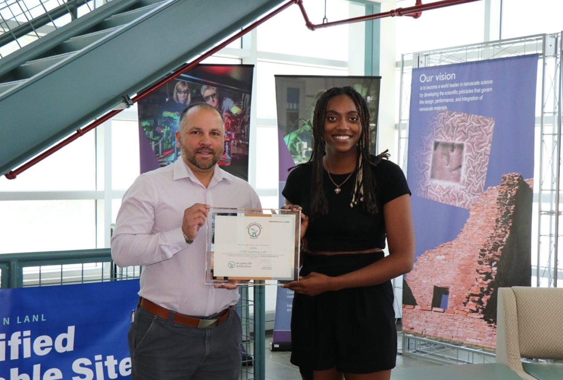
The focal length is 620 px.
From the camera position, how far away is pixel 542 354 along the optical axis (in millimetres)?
3768

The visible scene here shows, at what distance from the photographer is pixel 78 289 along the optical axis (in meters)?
3.28

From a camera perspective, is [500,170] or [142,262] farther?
[500,170]

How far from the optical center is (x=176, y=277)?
2.42 m

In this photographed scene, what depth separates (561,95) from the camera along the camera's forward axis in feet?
17.6

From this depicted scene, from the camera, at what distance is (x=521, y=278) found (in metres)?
5.38

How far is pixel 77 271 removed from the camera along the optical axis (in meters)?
6.35

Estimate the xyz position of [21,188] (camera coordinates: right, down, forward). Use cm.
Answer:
(-255, -1, 604)

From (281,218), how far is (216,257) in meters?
0.30

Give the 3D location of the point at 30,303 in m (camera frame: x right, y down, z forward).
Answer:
(-1.30, 0.59, 3.18)

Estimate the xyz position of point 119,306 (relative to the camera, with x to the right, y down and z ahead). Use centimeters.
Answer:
(-90, 64, 341)

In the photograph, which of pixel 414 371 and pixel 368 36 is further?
pixel 368 36

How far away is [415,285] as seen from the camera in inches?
238

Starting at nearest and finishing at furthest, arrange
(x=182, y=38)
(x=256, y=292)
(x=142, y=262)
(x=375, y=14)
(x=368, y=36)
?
(x=142, y=262), (x=182, y=38), (x=256, y=292), (x=375, y=14), (x=368, y=36)

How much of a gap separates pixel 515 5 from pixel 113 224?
495 cm

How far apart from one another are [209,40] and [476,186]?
3.56m

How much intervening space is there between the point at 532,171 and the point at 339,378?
11.9 feet

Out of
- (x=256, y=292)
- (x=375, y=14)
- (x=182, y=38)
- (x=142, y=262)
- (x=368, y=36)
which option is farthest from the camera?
(x=368, y=36)

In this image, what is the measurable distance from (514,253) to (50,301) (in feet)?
12.9

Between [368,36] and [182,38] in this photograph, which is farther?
[368,36]

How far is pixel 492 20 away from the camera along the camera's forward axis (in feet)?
22.9

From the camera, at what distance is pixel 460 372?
3.14 meters

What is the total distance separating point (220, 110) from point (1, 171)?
343 centimetres
